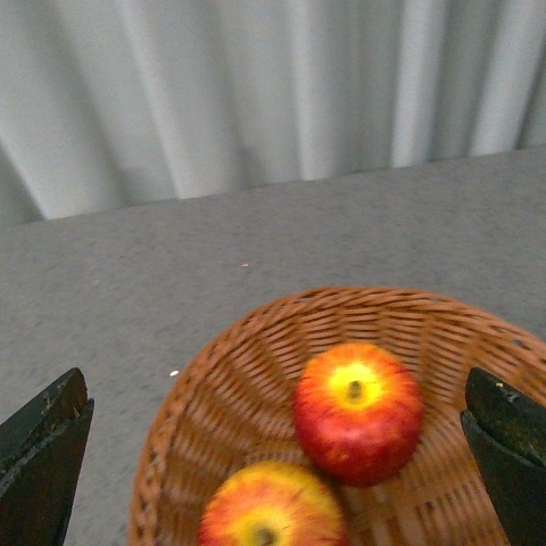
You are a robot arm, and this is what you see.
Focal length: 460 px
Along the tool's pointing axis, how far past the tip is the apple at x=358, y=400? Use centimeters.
8.8

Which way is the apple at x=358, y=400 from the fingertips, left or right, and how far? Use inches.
right: 2.2

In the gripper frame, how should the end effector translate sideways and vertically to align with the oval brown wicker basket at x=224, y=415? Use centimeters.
left: 1.0, down: 14.4

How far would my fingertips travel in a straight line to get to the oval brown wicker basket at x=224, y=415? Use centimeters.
19.0

